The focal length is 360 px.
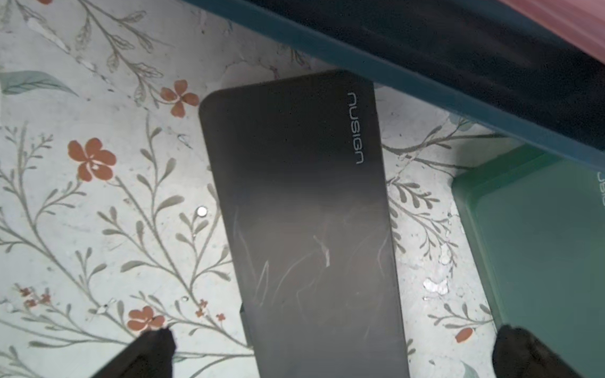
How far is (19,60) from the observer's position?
0.513 ft

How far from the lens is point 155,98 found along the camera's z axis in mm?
160

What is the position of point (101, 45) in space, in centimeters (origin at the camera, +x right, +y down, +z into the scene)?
(-8.2, -5.7, 15.4)

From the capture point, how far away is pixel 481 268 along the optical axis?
16.9 cm

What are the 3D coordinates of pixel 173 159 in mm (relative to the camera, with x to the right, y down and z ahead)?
(-57, -13, 168)

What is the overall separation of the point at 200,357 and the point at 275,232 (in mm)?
88

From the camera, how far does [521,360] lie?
7.8 centimetres

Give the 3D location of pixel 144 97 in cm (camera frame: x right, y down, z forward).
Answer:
(-6.7, -3.8, 16.0)

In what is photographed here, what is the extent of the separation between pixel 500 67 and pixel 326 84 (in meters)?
0.085

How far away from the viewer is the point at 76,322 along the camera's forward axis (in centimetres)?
19.2

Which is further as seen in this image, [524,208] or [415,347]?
[415,347]

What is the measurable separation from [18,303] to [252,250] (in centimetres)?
11.9

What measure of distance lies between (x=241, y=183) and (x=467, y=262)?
122 millimetres

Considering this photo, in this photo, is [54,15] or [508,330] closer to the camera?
[508,330]

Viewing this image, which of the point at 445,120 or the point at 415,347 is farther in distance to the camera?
the point at 415,347

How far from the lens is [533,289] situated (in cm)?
15.8

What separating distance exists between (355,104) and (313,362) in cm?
10.9

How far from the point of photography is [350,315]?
16.1 cm

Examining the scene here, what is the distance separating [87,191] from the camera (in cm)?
17.3

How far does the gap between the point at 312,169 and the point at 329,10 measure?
2.51 inches

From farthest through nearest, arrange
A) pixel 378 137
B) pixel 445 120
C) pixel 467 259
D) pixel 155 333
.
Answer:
pixel 467 259
pixel 445 120
pixel 378 137
pixel 155 333

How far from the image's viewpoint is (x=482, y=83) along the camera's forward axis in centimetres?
15.1

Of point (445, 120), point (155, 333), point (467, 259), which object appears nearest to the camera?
point (155, 333)
